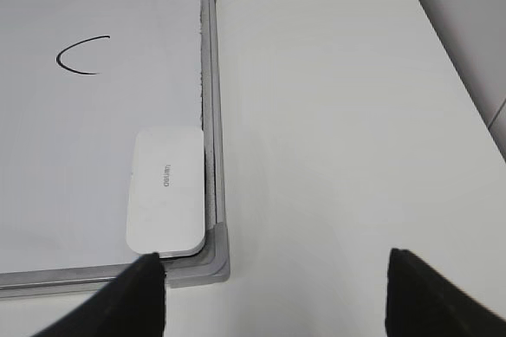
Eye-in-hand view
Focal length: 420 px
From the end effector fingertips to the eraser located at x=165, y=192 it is twenty-five centimetres.
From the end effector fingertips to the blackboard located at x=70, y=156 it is thirty-four centimetres.
